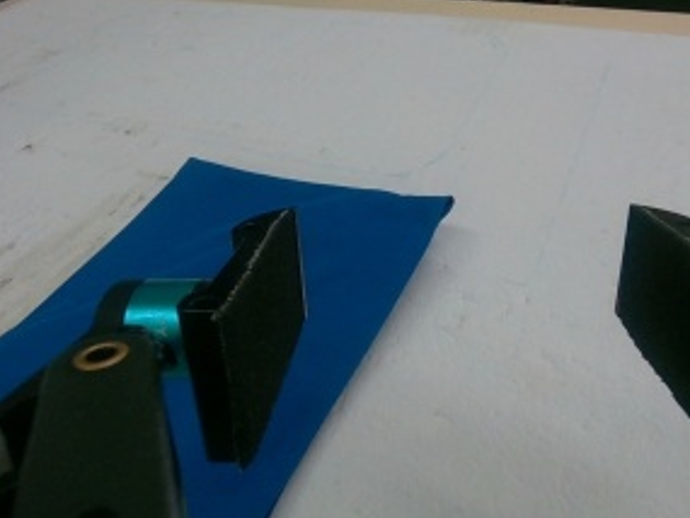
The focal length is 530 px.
Between the spot at (x=461, y=216) and the spot at (x=192, y=303), the one lying at greater depth is the spot at (x=461, y=216).
Between the blue cloth at (x=342, y=248) and the spot at (x=405, y=88), the one lying at greater depth is the spot at (x=405, y=88).
Between the spot at (x=204, y=219) and the spot at (x=461, y=352), the one lying at greater depth is the spot at (x=204, y=219).
Between the spot at (x=669, y=260) and the spot at (x=458, y=204), the one lying at greater depth is the spot at (x=458, y=204).
Taking depth into account, the blue cloth at (x=342, y=248) and the spot at (x=461, y=216) are 6.3 cm apart.
